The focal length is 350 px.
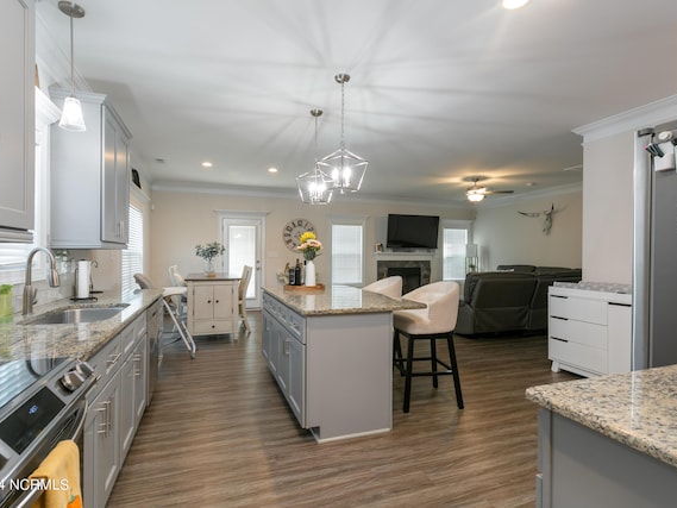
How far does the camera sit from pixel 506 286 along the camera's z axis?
4.93 meters

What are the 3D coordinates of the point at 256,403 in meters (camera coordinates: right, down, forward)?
(-0.69, 1.26, 2.97)

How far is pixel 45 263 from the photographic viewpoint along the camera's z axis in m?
2.48

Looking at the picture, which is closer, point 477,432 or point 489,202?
point 477,432

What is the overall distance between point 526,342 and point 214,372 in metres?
4.20

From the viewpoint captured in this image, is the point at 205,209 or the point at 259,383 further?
the point at 205,209

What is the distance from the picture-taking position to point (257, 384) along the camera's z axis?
133 inches

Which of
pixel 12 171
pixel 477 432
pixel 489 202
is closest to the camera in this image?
pixel 12 171

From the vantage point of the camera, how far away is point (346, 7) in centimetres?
205

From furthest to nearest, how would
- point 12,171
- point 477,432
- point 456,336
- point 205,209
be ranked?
point 205,209, point 456,336, point 477,432, point 12,171

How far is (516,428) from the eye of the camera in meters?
2.53

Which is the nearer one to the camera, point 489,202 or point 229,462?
point 229,462

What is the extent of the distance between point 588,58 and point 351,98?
1850 mm

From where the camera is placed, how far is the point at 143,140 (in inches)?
180

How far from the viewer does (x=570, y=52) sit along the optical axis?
249 cm

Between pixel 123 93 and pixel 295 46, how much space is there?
181 centimetres

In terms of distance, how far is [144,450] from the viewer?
2.25m

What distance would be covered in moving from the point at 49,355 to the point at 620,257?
4.65 metres

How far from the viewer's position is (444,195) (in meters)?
8.42

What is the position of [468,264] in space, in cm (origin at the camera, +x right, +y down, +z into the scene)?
(349, 29, 946)

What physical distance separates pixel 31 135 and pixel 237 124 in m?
2.69

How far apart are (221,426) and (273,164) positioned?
4.12m

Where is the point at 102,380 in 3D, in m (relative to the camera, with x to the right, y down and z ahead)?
(-1.02, 0.55, 1.54)
